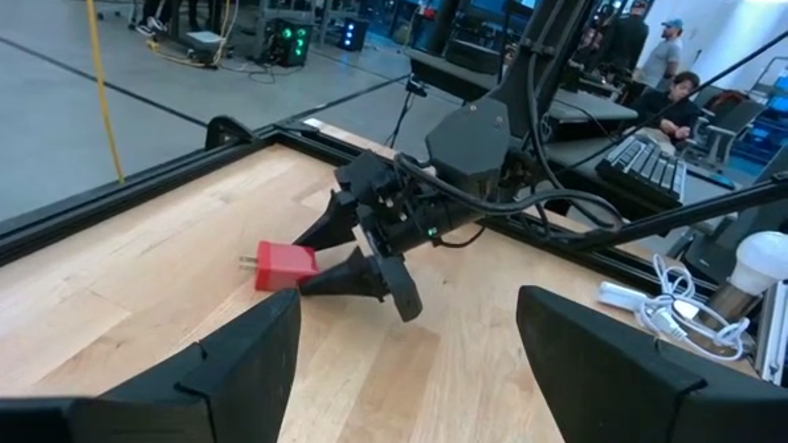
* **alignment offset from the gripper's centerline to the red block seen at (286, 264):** 8.7 cm left, then 11.7 cm down
